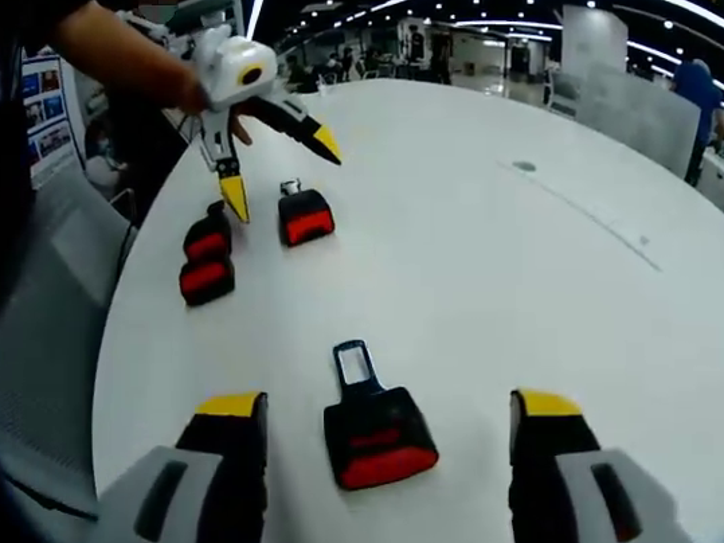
In this image, is the spot at pixel (497, 155) over 200 mm away from the camera? Yes
Which is closer: the spot at pixel (425, 46), the spot at pixel (372, 219)? The spot at pixel (372, 219).
Find the difference in distance from the camera, the spot at pixel (439, 55) versus the spot at pixel (571, 171). In mm, please. It's 4247 mm farther away.
